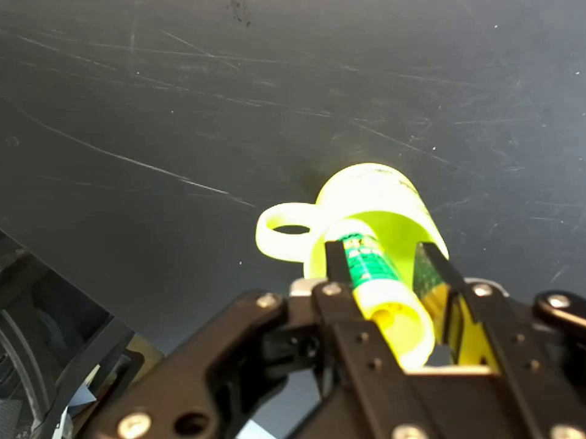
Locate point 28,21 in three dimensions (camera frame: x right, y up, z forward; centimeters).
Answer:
(-18.8, 14.2, 32.4)

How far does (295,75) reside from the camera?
0.319 meters

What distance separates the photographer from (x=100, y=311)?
804mm

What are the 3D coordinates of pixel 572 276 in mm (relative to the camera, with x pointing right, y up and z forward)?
(225, -46, 355)

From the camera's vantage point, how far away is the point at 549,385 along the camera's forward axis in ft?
0.262

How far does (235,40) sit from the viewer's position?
12.37 inches

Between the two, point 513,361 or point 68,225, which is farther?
point 68,225

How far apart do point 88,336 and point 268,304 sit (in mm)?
778

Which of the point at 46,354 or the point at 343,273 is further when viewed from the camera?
the point at 46,354

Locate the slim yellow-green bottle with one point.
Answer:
(367, 277)

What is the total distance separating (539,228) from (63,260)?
397 millimetres

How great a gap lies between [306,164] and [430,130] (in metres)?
0.094

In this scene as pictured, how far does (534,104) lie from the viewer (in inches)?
12.18

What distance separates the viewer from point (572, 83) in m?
0.302

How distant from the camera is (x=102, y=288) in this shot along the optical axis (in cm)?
40.4

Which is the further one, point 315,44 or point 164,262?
point 164,262

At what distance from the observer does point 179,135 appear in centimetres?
34.4

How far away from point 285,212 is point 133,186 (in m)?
0.130
